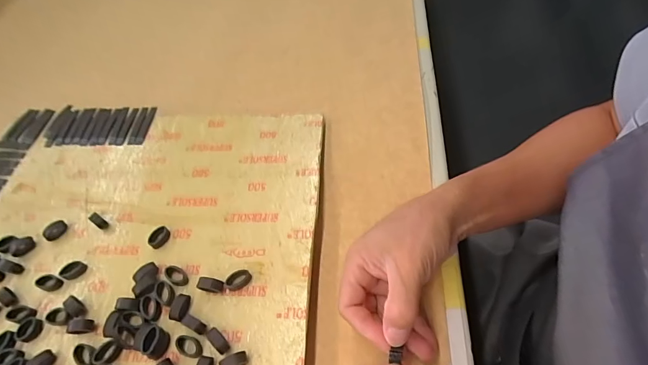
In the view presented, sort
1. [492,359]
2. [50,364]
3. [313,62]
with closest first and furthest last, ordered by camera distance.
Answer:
[50,364], [492,359], [313,62]

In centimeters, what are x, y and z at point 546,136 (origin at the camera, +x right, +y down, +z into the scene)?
(21.0, -4.4, 36.5)

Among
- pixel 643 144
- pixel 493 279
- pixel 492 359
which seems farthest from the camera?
pixel 493 279

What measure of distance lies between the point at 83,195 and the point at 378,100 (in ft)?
1.136

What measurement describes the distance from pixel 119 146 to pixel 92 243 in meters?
0.125

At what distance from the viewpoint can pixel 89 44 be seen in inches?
23.30

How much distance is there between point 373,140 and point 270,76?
18.6 centimetres

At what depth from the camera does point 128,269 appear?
0.358 m

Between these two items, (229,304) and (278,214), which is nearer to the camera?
(229,304)

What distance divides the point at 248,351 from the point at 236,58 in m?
0.399

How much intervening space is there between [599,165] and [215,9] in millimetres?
541

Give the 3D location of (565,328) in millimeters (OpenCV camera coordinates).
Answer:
(171, 104, 274)

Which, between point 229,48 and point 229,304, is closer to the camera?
point 229,304

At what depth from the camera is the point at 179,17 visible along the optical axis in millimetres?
596

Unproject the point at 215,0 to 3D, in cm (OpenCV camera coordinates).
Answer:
(-16.7, -28.0, 59.6)

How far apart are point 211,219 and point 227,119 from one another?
0.462ft

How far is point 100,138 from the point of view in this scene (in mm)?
456

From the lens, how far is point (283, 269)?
0.342 metres

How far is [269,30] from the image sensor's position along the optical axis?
565 millimetres

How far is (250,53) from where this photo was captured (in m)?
0.552

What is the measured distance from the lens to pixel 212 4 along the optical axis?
595mm

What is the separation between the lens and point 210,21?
57.8cm

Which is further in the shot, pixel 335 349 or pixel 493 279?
pixel 493 279
